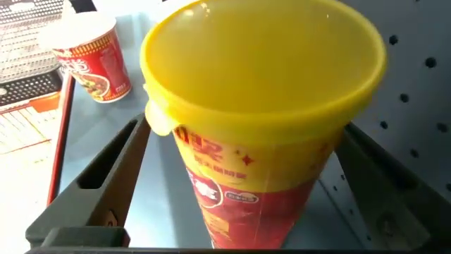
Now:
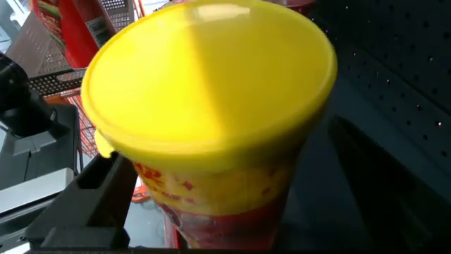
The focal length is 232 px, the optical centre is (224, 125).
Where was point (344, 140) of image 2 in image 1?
on the gripper
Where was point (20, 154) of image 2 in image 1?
out of view
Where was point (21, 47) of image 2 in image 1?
out of view
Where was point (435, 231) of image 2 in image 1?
on the gripper
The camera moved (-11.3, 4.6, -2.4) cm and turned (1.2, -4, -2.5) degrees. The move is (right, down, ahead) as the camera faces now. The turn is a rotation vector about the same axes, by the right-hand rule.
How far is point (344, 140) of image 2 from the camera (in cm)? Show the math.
Match in image 1: it moves with the camera, so can't triangulate
Estimated depth ≈ 10.3 cm
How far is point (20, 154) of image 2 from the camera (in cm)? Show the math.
Match in image 1: out of view, so can't triangulate
Estimated depth ≈ 45.5 cm
